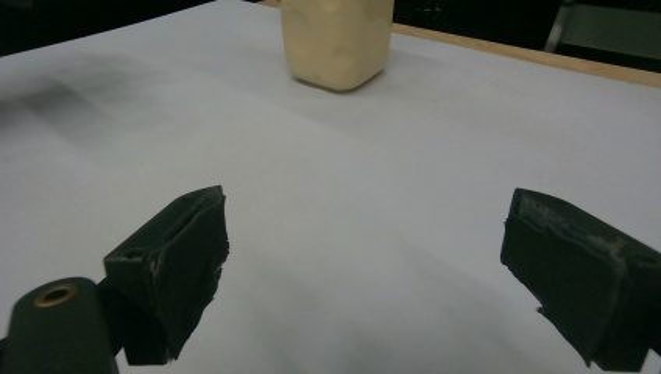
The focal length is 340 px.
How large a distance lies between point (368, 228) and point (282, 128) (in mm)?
123

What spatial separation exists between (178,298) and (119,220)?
16.7cm

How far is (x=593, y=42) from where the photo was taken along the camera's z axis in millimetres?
1358

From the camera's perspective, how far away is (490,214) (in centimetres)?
19.8

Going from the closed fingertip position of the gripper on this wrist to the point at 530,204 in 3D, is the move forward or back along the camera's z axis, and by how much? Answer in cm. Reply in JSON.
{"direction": "back", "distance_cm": 3.0}

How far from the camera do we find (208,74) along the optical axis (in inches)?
14.17

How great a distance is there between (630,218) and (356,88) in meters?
0.227

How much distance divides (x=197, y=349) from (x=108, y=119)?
0.792ft

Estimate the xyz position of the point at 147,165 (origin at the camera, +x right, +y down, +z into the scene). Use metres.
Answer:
(-0.132, -0.015, 0.243)

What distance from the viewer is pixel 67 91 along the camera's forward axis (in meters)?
0.341

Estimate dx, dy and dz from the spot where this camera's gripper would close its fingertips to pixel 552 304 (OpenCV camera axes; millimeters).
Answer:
(42, 21, -35)

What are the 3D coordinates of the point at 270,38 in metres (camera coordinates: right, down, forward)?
(-0.077, -0.192, 0.437)

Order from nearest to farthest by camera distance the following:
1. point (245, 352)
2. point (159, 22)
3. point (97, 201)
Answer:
point (245, 352)
point (97, 201)
point (159, 22)

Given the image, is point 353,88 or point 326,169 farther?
point 353,88

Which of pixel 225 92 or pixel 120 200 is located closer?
pixel 120 200

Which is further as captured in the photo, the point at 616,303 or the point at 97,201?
the point at 97,201

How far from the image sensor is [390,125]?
27.3 cm

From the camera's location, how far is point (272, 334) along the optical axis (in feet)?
0.491

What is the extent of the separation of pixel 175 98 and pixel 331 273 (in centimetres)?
24.4

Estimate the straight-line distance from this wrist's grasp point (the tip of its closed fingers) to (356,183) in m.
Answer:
0.111

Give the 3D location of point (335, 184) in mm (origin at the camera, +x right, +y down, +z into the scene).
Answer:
(4, -1, 222)

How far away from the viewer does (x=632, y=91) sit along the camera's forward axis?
0.305 m

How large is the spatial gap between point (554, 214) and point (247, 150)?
0.213 metres

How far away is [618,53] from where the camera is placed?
133.3 cm

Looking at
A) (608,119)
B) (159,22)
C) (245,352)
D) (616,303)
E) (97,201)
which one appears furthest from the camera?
(159,22)

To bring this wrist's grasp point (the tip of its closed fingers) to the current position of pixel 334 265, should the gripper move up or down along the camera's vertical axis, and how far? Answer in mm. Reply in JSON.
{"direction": "down", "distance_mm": 34}

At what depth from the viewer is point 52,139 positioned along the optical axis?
274 mm
